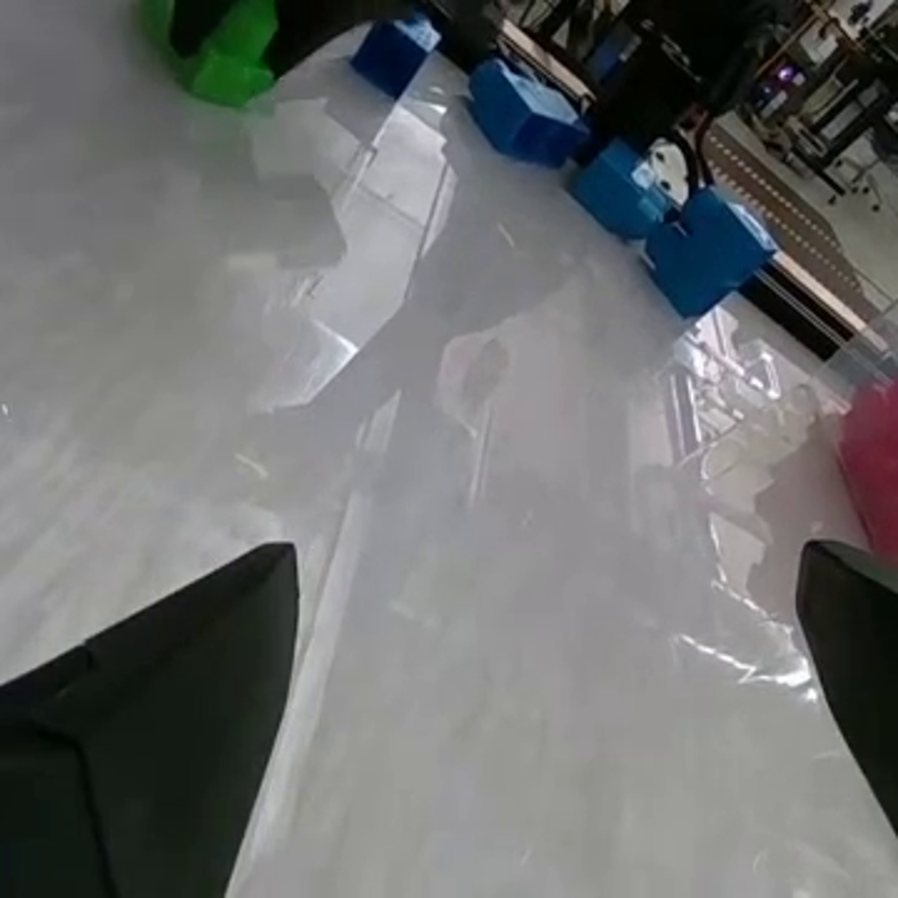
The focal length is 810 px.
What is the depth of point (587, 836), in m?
0.233
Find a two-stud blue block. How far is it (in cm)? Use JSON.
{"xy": [709, 248], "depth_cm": 49.0}
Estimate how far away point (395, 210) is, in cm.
38.2
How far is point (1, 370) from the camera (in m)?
0.207
